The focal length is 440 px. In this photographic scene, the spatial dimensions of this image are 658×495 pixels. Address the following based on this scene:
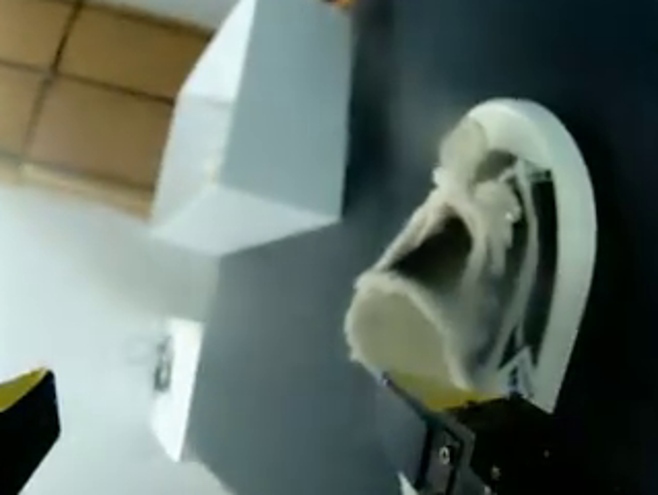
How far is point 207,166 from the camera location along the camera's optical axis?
2.548 ft

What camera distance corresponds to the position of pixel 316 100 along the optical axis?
48.0cm

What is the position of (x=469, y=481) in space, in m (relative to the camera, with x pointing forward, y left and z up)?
(0.072, -0.029, -0.044)

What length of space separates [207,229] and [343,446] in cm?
35.0

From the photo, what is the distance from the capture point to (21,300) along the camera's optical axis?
4.058 ft

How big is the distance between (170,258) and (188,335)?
385mm

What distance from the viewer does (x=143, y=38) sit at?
4.692 feet

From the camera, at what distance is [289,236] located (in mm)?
563

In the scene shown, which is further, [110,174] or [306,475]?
[110,174]

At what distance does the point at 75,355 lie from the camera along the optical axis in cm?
133.1

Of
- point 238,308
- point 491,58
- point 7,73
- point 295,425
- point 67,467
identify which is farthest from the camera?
point 67,467

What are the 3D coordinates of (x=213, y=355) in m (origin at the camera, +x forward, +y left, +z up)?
(0.705, 0.189, -0.185)

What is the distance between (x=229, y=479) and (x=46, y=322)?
1126 mm

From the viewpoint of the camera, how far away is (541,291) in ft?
0.688

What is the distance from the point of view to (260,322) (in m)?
0.582

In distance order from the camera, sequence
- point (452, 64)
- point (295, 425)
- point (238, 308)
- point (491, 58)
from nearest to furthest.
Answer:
point (491, 58) → point (452, 64) → point (295, 425) → point (238, 308)

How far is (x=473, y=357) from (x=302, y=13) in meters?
0.463

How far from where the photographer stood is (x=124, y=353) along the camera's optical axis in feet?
4.704

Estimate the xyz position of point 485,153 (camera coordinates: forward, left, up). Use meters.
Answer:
(0.228, -0.089, 0.049)

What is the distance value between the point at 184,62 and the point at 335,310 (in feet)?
4.630

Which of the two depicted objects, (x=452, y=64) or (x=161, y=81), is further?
(x=161, y=81)

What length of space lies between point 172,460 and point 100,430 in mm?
315

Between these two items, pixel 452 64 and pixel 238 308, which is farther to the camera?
pixel 238 308
